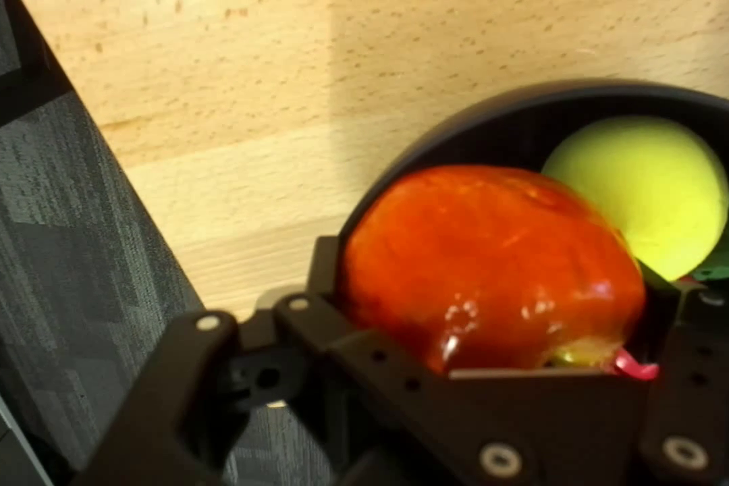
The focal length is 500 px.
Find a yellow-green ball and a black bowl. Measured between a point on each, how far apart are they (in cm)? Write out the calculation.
Yellow-green ball: pixel (639, 182), depth ≈ 14.4 cm
Black bowl: pixel (605, 86), depth ≈ 12.8 cm
Difference in the image plane ≈ 2.8 cm
Depth difference = 14.4 − 12.8 = 1.6 cm
Straight-line distance = √(difference in the image plane² + depth difference²) = √(2.8² + 1.6²) = 3.2 cm
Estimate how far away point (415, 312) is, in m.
0.116
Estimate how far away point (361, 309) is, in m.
0.126
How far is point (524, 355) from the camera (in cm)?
11.4
